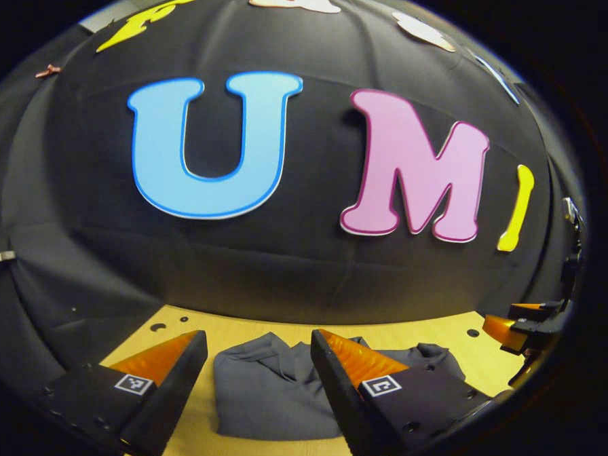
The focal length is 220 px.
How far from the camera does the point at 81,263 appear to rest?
14.11 inches

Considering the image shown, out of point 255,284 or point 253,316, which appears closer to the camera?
point 255,284

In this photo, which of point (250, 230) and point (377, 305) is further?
point (377, 305)

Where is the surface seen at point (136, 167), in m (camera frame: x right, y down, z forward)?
(-0.310, -0.140, 0.307)

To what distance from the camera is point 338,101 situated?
31.2cm

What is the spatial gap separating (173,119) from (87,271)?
53.5cm

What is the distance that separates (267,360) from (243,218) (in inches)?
12.96

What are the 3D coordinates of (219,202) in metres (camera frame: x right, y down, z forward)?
(-0.142, -0.051, 0.347)

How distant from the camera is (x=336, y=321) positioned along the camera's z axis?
51.3 centimetres

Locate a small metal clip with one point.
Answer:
(1,257)

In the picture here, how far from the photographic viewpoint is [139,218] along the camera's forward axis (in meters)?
0.36

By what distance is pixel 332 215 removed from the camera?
37.8cm

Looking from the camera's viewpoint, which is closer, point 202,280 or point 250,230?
point 250,230

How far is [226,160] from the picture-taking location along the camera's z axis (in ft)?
1.07

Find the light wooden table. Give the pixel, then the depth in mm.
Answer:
(261, 328), 511 mm

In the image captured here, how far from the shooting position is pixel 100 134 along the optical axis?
0.27 metres

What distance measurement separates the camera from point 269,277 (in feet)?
1.43

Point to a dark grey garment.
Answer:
(268, 395)

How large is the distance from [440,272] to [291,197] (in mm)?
405

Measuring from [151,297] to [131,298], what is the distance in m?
0.08
